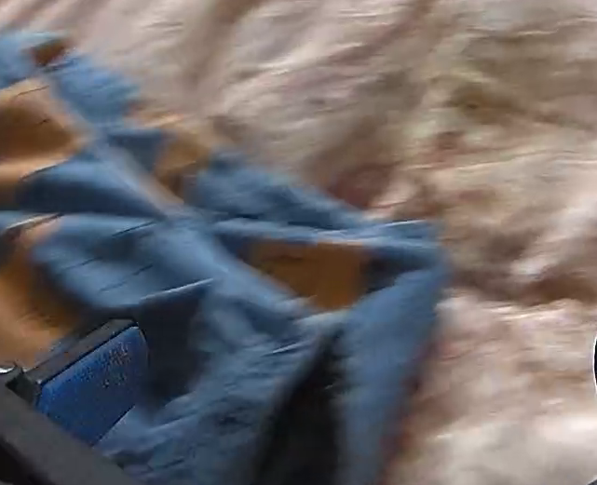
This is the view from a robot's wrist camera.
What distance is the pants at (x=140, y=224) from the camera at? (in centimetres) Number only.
21.0

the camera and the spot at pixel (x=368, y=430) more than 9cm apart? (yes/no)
Yes.

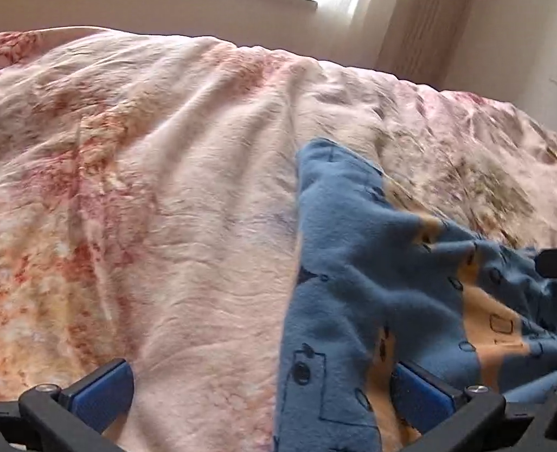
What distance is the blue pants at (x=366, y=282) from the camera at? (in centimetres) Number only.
16.0

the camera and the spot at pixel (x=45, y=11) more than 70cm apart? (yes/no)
Yes.

